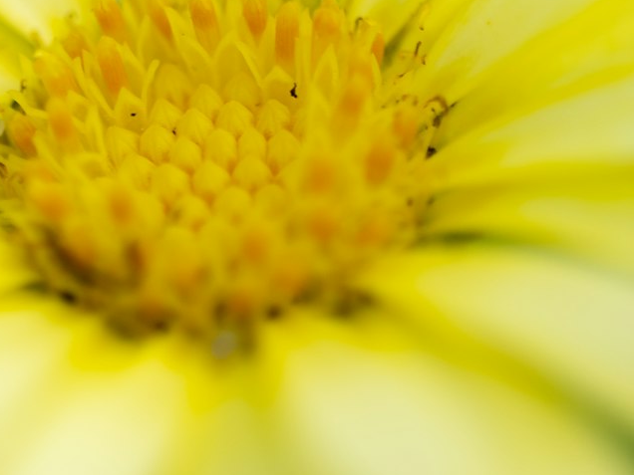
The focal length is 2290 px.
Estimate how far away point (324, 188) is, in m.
0.08
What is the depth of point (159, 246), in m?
0.08
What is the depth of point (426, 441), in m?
0.06
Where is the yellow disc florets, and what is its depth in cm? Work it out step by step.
Position in the image: (211, 157)
Edges: (5, 175), (427, 139)
Size in pixels = sqrt((427 - 5)**2 + (175 - 139)**2) = 424 px
Physical size ~ 1.5 cm
Depth = focal length * physical size / size in pixels = 2290 * 1.5 / 424 = 8.1 cm
